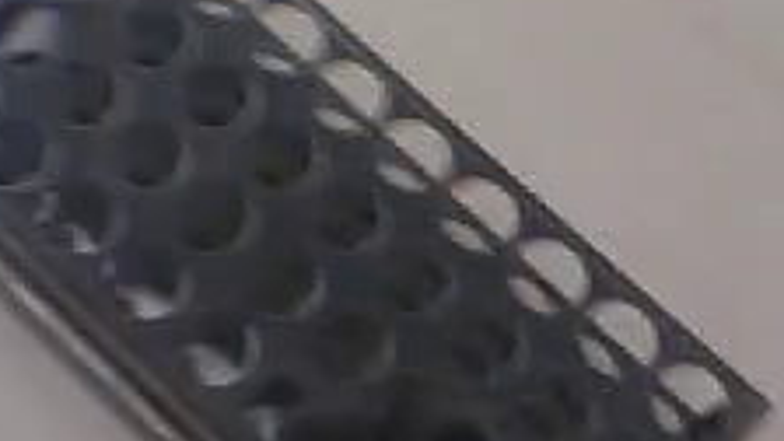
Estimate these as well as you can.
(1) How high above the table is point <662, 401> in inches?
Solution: It's 3.4 in up.
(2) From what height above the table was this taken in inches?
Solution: The camera is at 20.9 in.
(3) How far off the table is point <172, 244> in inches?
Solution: Its height is 3.3 in.
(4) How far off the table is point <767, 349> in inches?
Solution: It's 0.0 in up.
